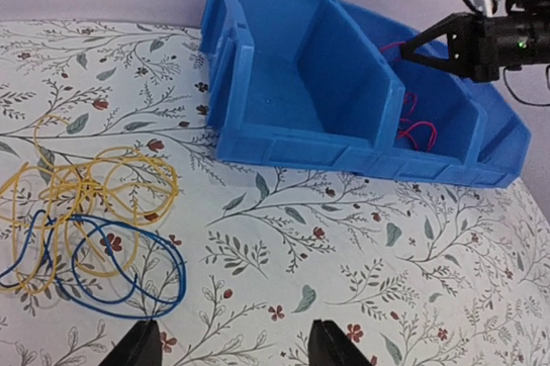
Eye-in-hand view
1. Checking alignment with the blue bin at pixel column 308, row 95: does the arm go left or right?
right
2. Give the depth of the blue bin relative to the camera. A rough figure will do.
42 centimeters
